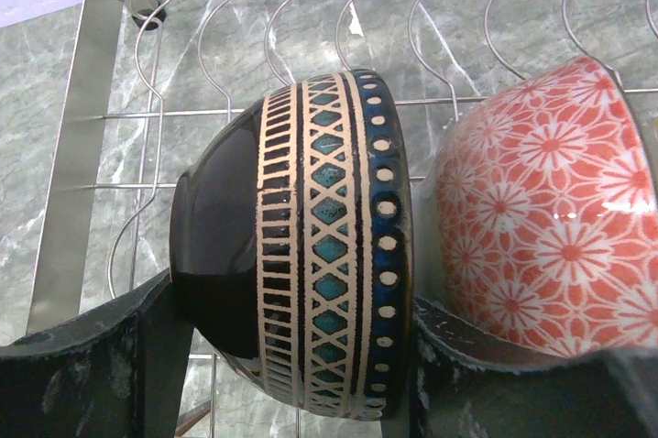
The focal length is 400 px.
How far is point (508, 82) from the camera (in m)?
0.244
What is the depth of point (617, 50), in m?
0.240
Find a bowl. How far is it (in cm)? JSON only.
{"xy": [290, 241], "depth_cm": 8.6}
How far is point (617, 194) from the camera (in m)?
0.082
